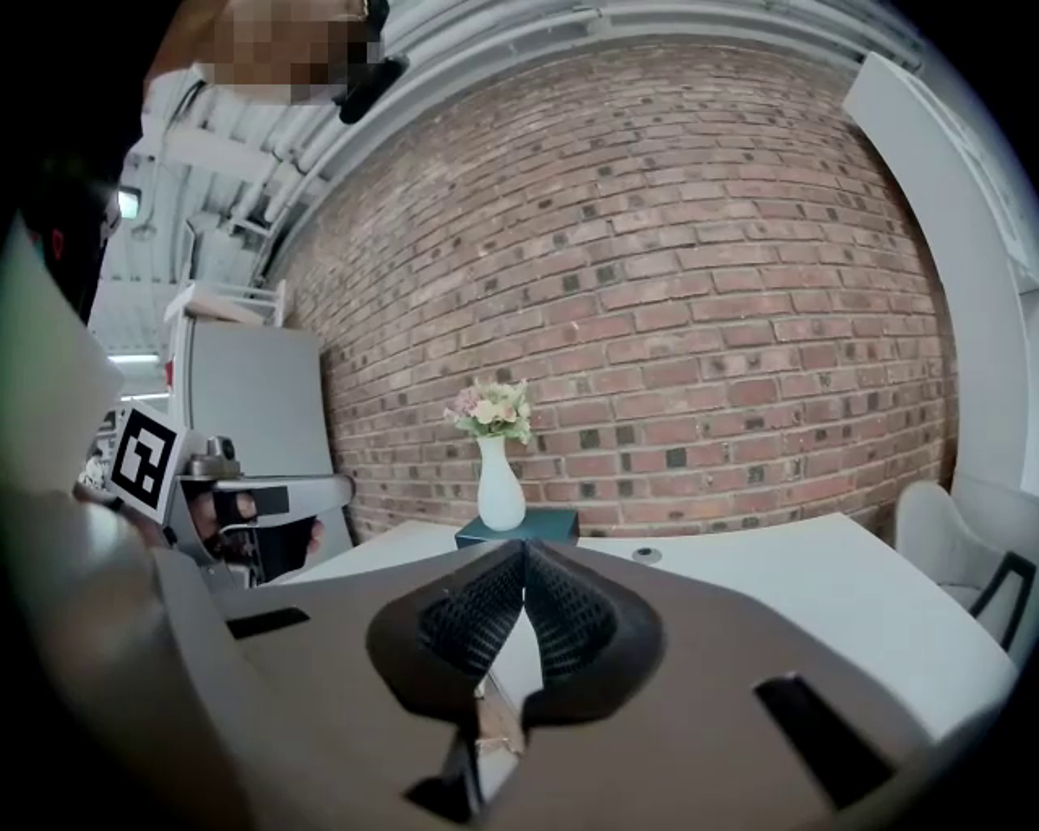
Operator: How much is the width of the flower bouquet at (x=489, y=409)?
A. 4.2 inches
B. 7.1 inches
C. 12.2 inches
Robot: A
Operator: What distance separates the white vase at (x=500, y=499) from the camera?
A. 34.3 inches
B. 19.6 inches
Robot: B
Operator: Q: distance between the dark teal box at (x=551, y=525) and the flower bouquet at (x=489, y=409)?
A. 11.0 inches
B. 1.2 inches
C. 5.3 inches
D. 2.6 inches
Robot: A
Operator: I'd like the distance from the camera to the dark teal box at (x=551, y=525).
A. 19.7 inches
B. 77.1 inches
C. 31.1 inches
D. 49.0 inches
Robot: A
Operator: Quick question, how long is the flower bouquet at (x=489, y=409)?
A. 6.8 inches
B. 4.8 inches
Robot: A
